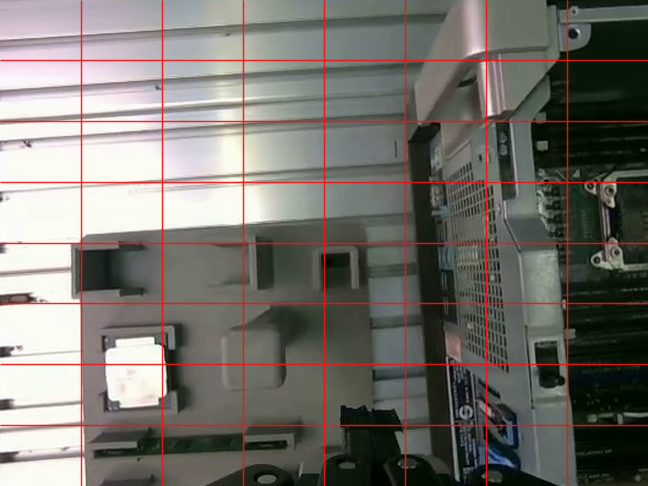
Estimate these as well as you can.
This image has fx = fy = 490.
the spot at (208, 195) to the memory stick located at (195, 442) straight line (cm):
18.4
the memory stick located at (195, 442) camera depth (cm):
35.5
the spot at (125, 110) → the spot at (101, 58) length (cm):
4.6
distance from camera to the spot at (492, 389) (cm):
26.5
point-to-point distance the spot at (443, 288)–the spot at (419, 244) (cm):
3.7
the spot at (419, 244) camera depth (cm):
35.8
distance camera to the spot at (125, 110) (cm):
38.2
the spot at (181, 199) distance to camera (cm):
37.7
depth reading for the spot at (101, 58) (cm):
38.3
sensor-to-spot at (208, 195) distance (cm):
37.8
